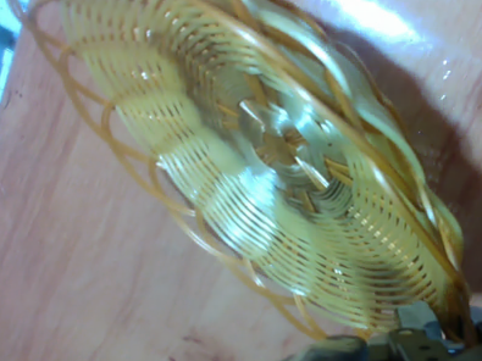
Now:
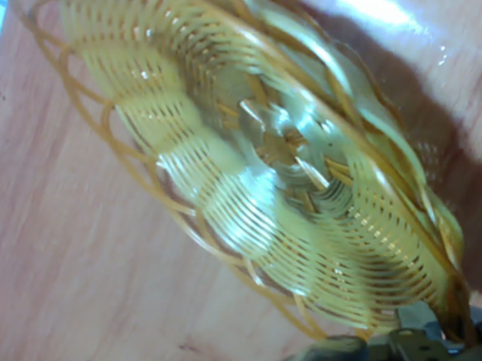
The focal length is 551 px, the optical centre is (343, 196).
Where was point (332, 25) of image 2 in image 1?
[337, 36]
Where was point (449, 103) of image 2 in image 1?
[446, 107]
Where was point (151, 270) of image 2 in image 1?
[158, 264]
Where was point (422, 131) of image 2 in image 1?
[420, 133]
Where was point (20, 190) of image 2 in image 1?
[33, 185]
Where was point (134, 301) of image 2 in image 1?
[141, 294]
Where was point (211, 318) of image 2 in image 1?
[214, 312]
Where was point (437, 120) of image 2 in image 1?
[434, 123]
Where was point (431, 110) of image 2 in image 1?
[428, 114]
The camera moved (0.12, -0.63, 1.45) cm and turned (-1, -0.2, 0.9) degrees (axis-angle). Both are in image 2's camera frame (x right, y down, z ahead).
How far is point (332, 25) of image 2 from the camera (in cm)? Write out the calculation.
In image 1: (337, 36)
Lens distortion: small
Without the rotation = (337, 36) rotated by (1, 0.2, -0.9) degrees = (336, 26)
Parallax in x = 336 - 332 = 4 px, too small to triangulate
Estimated depth ≈ 27.5 cm
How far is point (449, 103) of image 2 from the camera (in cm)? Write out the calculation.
In image 1: (446, 107)
Lens distortion: small
Without the rotation = (446, 107) rotated by (1, 0.2, -0.9) degrees = (447, 95)
Parallax in y = 95 - 103 = -8 px, too small to triangulate
Estimated depth ≈ 27.6 cm
